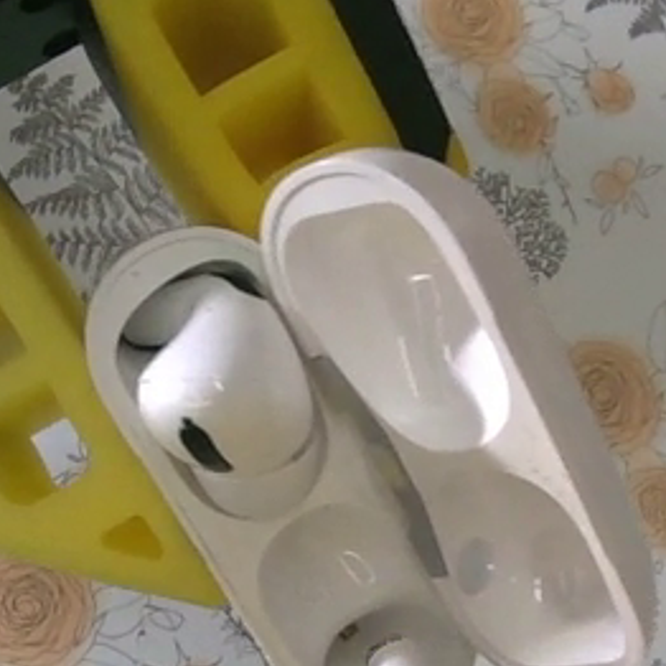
Q1. Taking the seated earbud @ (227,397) as the reference point, is the charging case @ (453,517) to the right or to the left in the picture?
A1. Right

Q2. with the charging case @ (453,517) as reference, is the seated earbud up or down in the image
A2. Up

Q3. relative to the seated earbud, is the lid left or right in the picture?
A3. Right

Q4. Is the seated earbud thinner than 30 millimeters in width?
A4. Yes

Q5. In the image, should the lid move up or down to reach the seated earbud?
A5. Down

